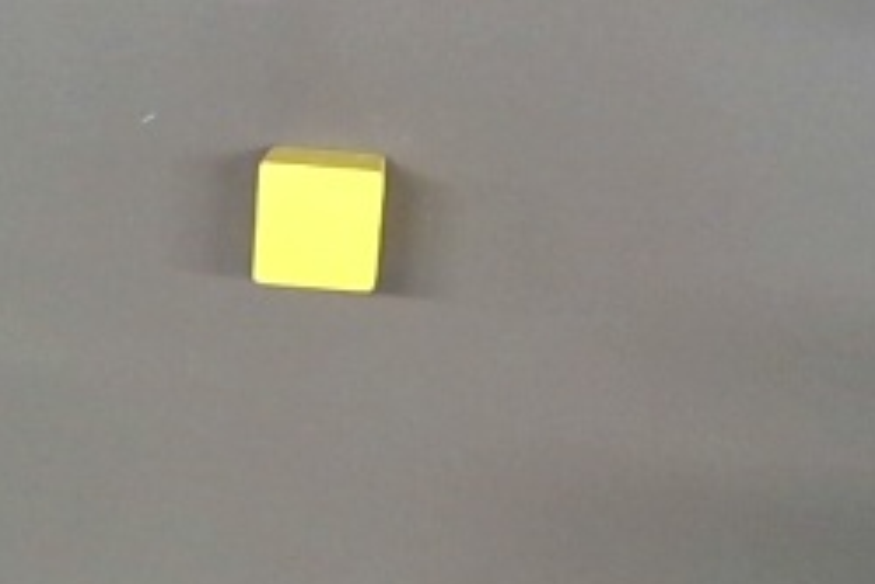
### depth of the yellow block at pixel (320, 204)
Approximately 21.4 inches.

### How wide is the yellow block at pixel (320, 204), for grasping purposes?
Approximately 1.9 inches.

